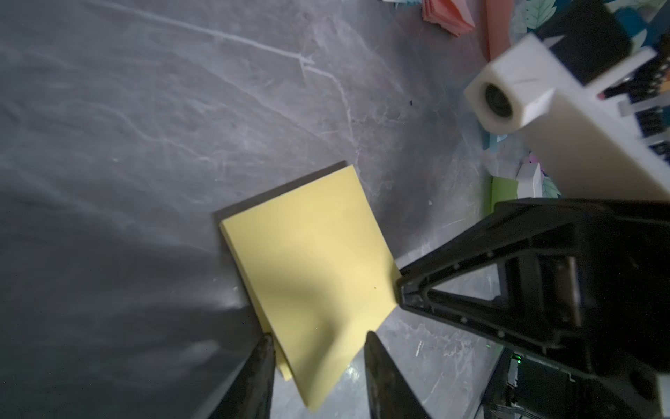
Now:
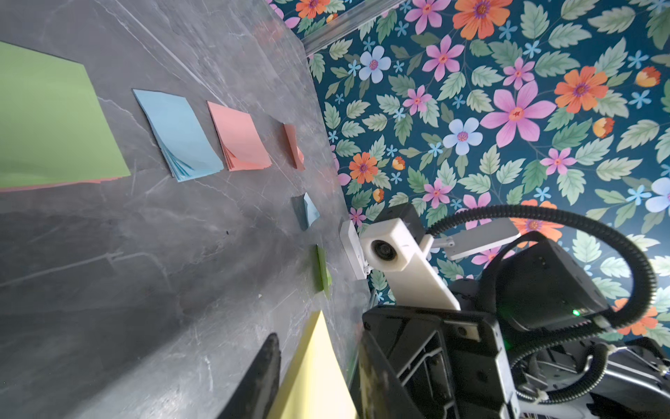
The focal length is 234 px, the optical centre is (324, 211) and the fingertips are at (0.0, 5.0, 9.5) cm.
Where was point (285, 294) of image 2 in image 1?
[453, 217]
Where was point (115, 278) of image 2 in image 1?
[304, 90]
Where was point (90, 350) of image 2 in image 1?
[276, 162]
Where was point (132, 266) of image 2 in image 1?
[320, 86]
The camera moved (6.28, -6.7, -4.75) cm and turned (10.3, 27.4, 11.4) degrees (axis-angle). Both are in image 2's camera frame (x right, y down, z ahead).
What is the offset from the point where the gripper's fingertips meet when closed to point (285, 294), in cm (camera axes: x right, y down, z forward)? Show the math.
Match in image 1: (453, 217)
Lens distortion: small, but non-square pixels can throw off triangulation
Depth ≈ 31.3 cm
Right of the camera ≈ -5.1 cm
Down from the camera ≈ 10.4 cm
From the fingertips = (right, down, depth) − fingertips = (-5.1, 10.4, 31.3) − (0.0, 5.0, 9.5) = (-5.1, 5.4, 21.8) cm
Would closing now pinch that exact spot? no
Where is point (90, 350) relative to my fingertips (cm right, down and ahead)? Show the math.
Match in image 1: (276, 162)
Lens distortion: small, but non-square pixels can throw off triangulation
Depth ≈ 13.1 cm
Right of the camera ≈ -13.1 cm
Down from the camera ≈ 7.3 cm
From the fingertips = (right, down, depth) − fingertips = (-13.1, 7.3, 13.1) − (0.0, 5.0, 9.5) = (-13.1, 2.3, 3.6) cm
Would closing now pinch that exact spot? no
